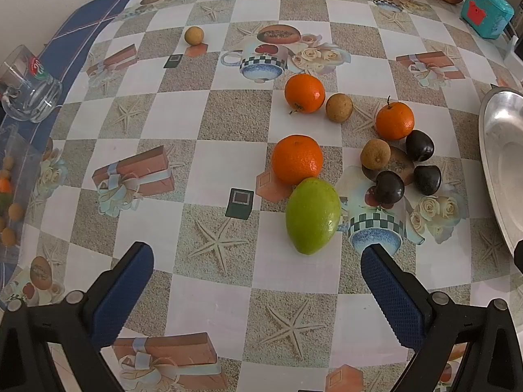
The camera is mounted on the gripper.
To centre the dark fruit at (419, 145) in a zoomed-in view, which direction should the image itself be dragged, right or left? left
If someone at the camera is told to take the leftmost of the two, which do they pick, the orange at (296, 158) or the dark fruit at (419, 145)? the orange
A scanner reads this picture one horizontal line at a time, beginning with the top line. Which of the green apple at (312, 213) or the dark fruit at (419, 145) does it reach first? the dark fruit
